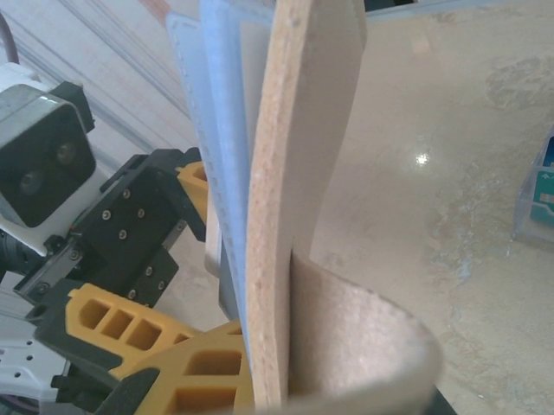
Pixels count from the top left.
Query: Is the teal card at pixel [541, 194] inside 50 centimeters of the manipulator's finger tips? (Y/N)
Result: Y
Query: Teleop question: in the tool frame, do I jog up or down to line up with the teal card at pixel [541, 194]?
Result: down
